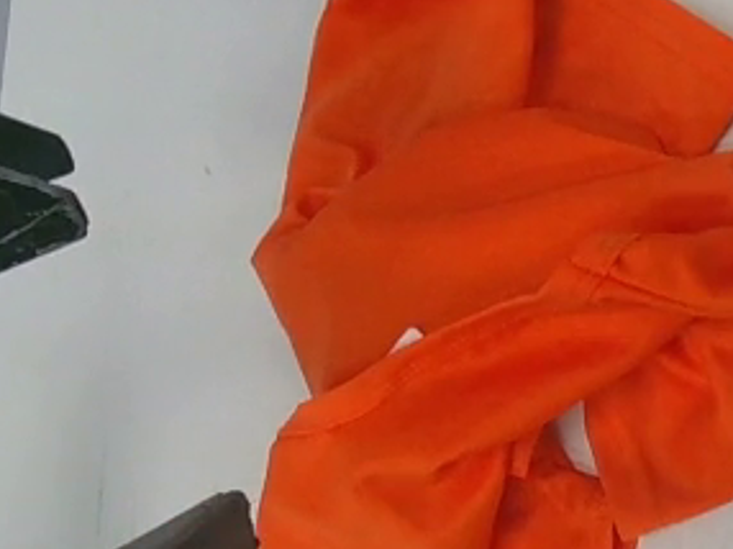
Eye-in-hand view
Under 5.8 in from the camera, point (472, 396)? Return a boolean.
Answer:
False
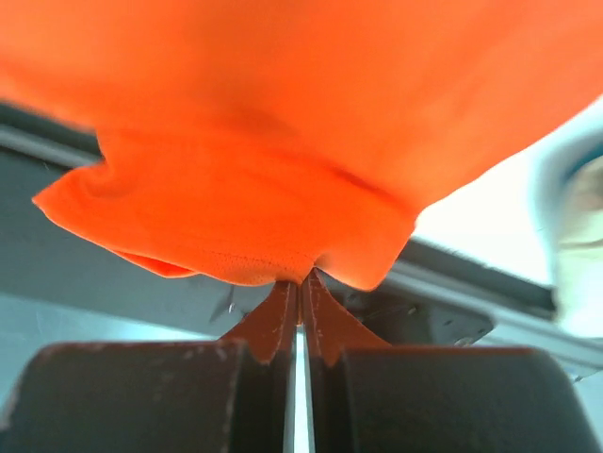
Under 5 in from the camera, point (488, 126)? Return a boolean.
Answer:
False
